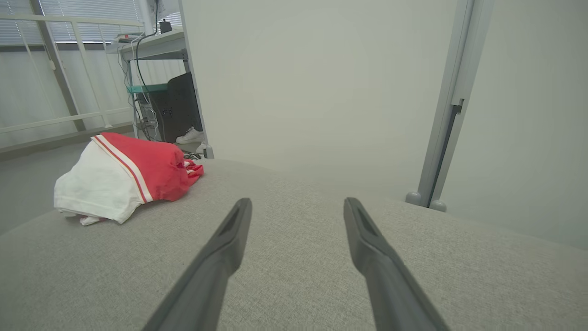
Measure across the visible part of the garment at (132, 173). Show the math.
Real size: about 15.8 cm
Edge pixels: (93, 222), (158, 142)
Apparent size = sqrt((158 - 93)^2 + (222 - 142)^2) = 103 px
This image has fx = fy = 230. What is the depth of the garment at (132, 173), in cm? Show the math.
Depth = focal length * real size / apparent size = 230 * 15.8 / 103 = 35.3 cm
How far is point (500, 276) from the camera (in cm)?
22.0
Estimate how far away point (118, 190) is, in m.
0.337
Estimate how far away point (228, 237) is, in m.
0.079
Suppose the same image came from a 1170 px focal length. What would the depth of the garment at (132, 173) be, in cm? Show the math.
Depth = focal length * real size / apparent size = 1170 * 15.8 / 103 = 179.5 cm
